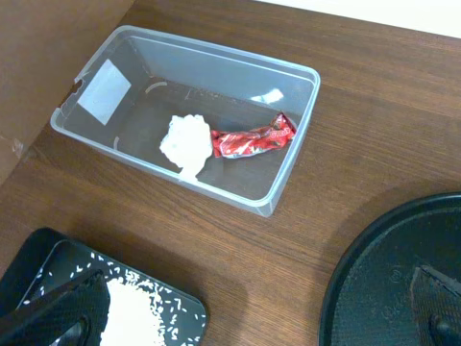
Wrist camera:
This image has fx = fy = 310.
Question: How far is the white tissue @ (185, 147) from the end of the gripper fingers in centimeters?
Answer: About 37.2 cm.

Question: Report the depth value at the red wrapper @ (247, 143). I need it in centimeters.
Answer: About 43.0 cm.

Question: The red wrapper @ (247, 143) - right of the hand or not?
Answer: No.

